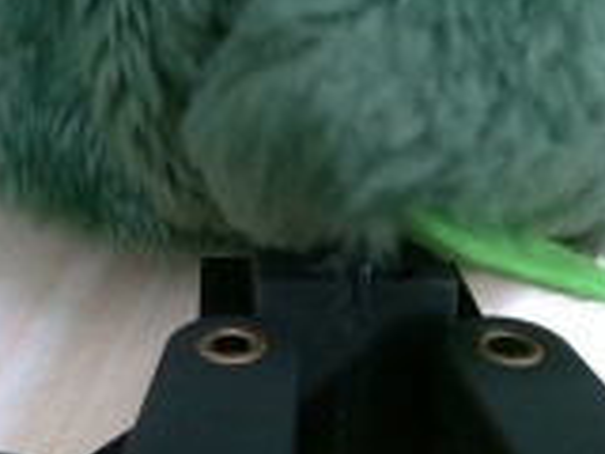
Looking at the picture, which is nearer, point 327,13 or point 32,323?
point 327,13

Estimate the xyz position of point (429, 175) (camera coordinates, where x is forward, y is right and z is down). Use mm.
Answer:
(73, 11, -5)

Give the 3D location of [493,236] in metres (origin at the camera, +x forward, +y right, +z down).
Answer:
(0.081, 0.018, 0.001)

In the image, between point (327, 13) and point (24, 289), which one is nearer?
point (327, 13)

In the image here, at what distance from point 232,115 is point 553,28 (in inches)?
1.12

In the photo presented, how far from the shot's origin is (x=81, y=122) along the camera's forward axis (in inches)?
3.19

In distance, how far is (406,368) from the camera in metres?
0.081

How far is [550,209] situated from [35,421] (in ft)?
0.222

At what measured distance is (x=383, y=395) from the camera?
81 millimetres

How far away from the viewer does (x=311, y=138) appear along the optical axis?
0.071m

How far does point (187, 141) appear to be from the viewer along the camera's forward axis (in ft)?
0.253

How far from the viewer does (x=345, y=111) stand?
7.0 centimetres

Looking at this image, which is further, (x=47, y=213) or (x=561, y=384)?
(x=47, y=213)

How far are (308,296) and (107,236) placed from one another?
39 millimetres

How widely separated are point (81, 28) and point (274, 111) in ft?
0.074

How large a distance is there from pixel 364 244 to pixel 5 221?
58mm

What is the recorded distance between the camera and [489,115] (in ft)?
0.233

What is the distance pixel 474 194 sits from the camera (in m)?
0.075

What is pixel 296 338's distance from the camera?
8.1 cm

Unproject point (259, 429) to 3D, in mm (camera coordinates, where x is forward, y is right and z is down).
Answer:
(64, -3, 15)
